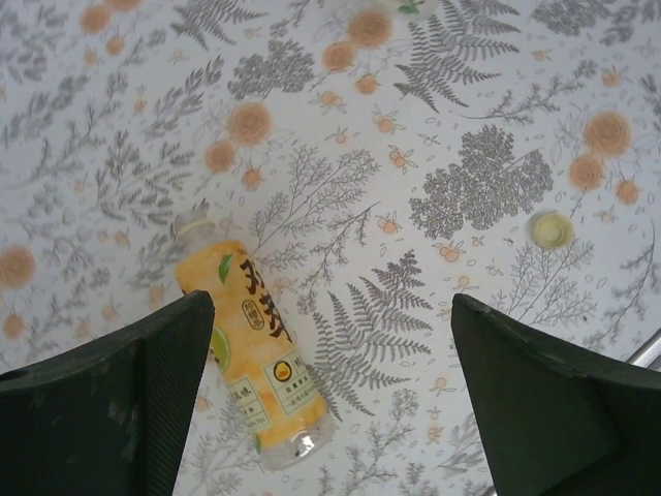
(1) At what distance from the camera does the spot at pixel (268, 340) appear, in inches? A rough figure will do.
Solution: 12 in
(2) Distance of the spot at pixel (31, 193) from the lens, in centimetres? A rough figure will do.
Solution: 39 cm
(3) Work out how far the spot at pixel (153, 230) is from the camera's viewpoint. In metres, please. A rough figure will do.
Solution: 0.38 m
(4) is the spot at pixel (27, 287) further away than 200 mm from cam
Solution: Yes
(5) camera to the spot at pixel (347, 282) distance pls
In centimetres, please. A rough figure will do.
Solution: 36 cm
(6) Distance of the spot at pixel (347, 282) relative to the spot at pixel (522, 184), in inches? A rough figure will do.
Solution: 7 in
